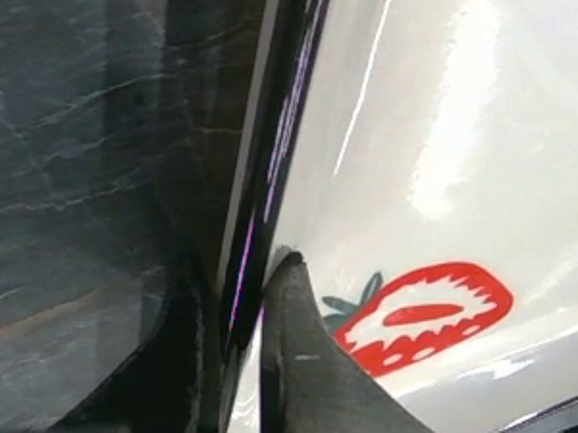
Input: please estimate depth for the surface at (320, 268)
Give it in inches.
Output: About 6.5 in.
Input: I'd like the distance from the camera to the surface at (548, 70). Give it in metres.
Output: About 0.152 m.
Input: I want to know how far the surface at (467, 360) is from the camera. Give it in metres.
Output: About 0.237 m.
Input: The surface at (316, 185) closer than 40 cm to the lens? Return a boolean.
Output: True
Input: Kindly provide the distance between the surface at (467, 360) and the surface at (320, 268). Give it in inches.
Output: About 3.5 in.
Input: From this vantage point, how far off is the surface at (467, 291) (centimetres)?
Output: About 20.3 cm.
